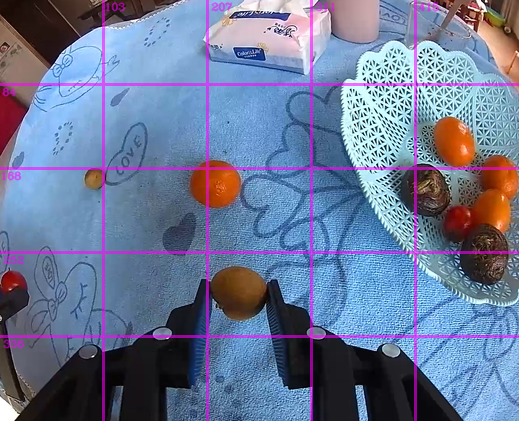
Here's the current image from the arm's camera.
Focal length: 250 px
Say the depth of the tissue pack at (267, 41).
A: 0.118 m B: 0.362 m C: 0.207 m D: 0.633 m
C
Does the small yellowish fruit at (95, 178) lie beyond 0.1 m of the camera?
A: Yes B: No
A
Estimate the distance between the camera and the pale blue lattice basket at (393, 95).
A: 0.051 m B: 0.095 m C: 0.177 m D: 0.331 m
C
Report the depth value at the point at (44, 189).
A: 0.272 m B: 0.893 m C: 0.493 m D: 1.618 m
A
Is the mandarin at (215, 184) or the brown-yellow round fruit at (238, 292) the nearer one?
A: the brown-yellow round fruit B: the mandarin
A
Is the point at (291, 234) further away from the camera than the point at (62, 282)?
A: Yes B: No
B
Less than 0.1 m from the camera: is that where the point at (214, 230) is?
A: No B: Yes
A
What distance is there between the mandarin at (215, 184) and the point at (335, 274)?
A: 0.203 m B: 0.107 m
B
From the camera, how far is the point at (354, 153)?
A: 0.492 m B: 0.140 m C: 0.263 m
B
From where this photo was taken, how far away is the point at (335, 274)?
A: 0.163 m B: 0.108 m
A
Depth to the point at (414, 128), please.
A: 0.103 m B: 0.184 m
B
